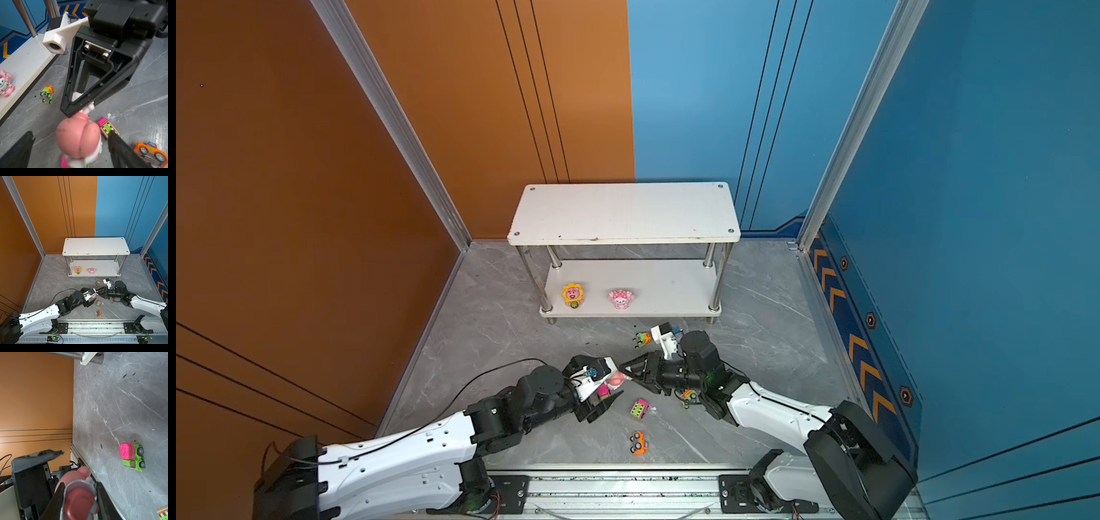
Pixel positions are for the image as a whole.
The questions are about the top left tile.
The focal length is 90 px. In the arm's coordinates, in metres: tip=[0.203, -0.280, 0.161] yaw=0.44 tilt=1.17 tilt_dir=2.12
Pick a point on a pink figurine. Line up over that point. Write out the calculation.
Pink figurine: at (79, 139)
Going straight down, the gripper lands at: (69, 136)
Gap right in the picture ≈ 0.012 m
Gap up in the picture ≈ -0.006 m
Picture right, in the arm's axes = (cos(yaw), sin(yaw)) = (cos(0.44), sin(0.44)) = (0.905, 0.426)
Picture up, in the arm's axes = (-sin(yaw), cos(yaw)) = (-0.426, 0.905)
Move = gap right * picture right + gap up * picture up = 0.012 * (0.905, 0.426) + (-0.006) * (-0.426, 0.905) = (0.013, 0.000) m
Goal = tip + move = (0.203, -0.280) + (0.013, 0.000) = (0.216, -0.280) m
Length of the move = sqrt(0.013^2 + 0.000^2) = 0.013 m
Lined up before moving (within 0.02 m)? 0.013 < 0.02, so yes
